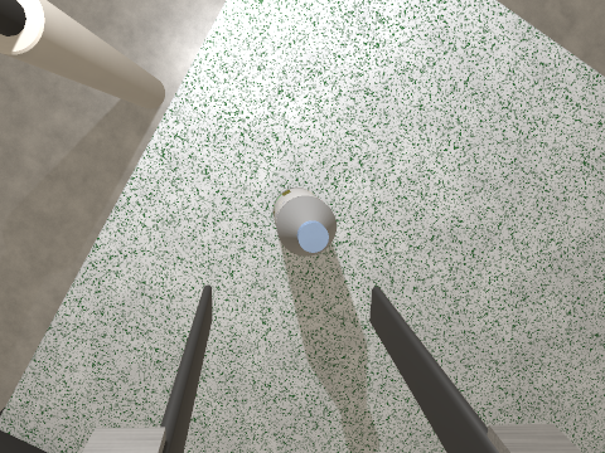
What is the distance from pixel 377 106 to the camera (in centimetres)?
59.1

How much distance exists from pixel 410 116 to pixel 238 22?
0.263 metres

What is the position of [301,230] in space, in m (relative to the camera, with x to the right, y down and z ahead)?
(-0.001, 0.004, 0.414)

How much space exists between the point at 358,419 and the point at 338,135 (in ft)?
1.439

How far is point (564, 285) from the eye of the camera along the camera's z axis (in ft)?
2.186

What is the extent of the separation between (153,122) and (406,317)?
0.926 meters

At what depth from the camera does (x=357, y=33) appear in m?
0.571

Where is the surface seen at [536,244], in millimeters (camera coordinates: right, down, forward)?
(342, 27, 650)

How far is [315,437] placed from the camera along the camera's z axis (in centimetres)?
67.1

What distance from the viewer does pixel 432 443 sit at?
69.4 cm

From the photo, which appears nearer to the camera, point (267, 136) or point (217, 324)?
point (267, 136)

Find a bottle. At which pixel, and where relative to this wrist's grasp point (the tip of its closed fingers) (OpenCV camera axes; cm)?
(301,215), offset (0.3, -4.1, 27.9)

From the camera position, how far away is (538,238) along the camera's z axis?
64.9cm

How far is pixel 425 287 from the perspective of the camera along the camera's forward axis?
64.5cm

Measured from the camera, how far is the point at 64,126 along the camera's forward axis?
1.185 meters

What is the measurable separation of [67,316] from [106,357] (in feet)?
0.276
